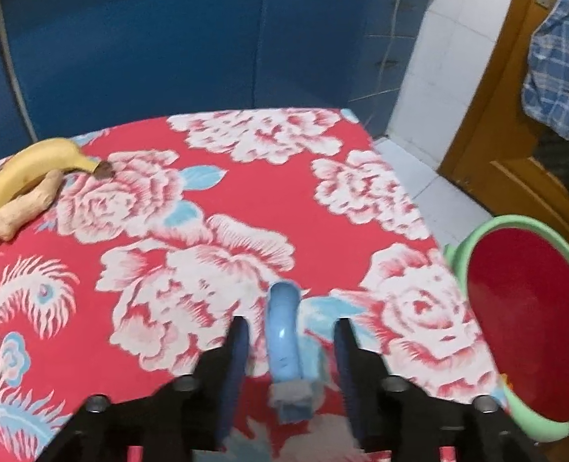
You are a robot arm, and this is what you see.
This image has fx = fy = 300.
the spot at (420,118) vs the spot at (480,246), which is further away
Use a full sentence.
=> Of the spot at (420,118) and the spot at (480,246), the more distant from the viewpoint is the spot at (420,118).
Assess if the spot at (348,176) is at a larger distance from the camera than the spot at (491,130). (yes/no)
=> No.
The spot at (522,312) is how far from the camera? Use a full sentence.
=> The camera sees the spot at (522,312) at a depth of 330 millimetres.
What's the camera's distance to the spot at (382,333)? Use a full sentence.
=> From where the picture was taken, the spot at (382,333) is about 171 millimetres away.
